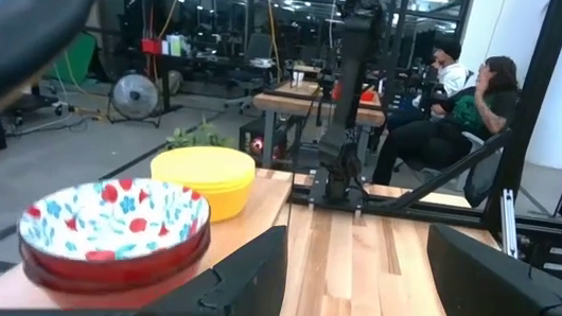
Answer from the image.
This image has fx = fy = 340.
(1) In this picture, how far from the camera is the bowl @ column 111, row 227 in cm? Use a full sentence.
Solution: Looking through the camera, the bowl @ column 111, row 227 is about 28.6 cm away.
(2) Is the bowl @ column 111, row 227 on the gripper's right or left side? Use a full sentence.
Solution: In this image, the bowl @ column 111, row 227 sits on the gripper's left.
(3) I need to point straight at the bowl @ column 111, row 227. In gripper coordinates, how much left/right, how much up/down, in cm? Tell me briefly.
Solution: Go 19.4 cm left and 7.8 cm down.
